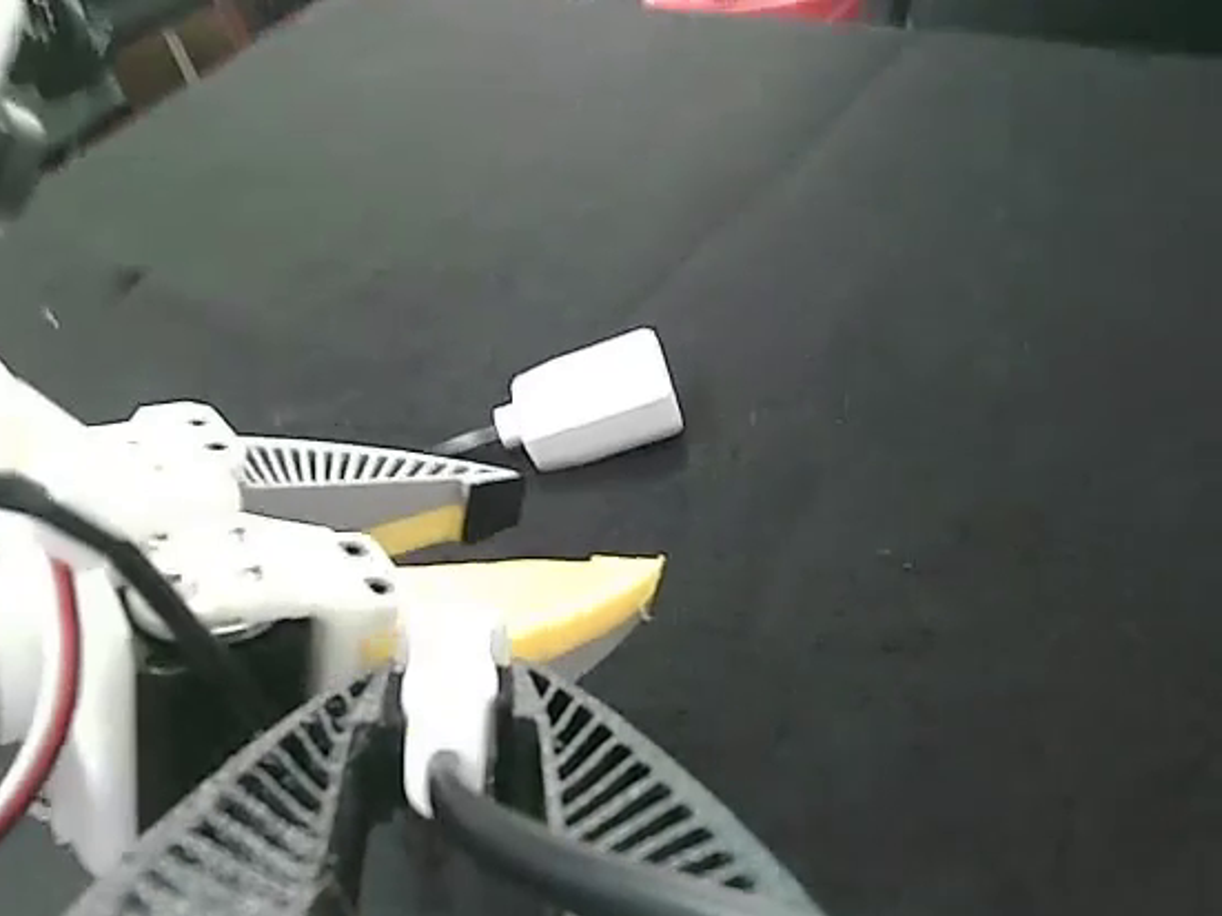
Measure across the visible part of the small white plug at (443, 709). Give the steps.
Physical size ~ 1.1 cm
Edge pixels: (401, 708), (494, 712)
Size in pixels = sqrt((494 - 401)**2 + (712 - 708)**2) = 93 px
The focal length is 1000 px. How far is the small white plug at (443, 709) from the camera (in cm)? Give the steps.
Distance from the camera = focal length * physical size / size in pixels = 1000 * 1.1 / 93 = 11.8 cm
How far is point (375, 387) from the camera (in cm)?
34.9
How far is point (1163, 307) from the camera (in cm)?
27.2
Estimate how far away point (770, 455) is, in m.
0.280
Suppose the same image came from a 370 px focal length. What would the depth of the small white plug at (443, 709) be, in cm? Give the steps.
Distance from the camera = focal length * physical size / size in pixels = 370 * 1.1 / 93 = 4.4 cm
